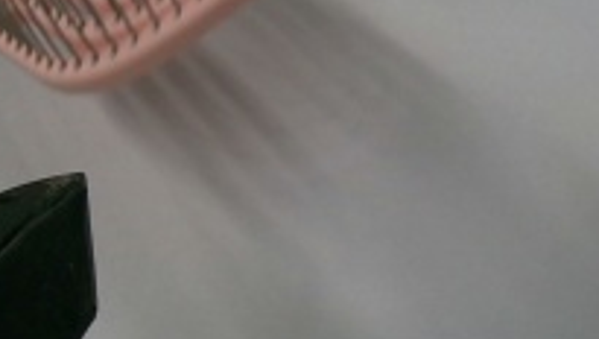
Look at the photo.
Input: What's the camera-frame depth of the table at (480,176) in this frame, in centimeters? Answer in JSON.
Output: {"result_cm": 17}
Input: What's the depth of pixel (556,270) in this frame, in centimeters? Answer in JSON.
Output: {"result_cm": 15}
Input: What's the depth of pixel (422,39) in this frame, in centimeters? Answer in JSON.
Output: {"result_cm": 20}
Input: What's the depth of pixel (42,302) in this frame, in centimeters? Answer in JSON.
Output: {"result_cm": 7}
